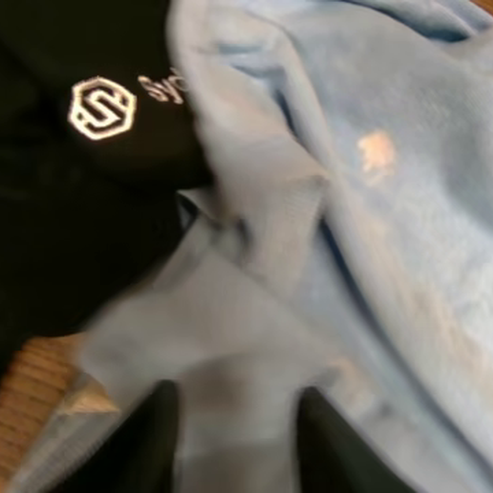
three-part end effector move to the small white logo at [104, 102]: 3.7 cm to the left, then 5.4 cm up, then 5.7 cm forward.
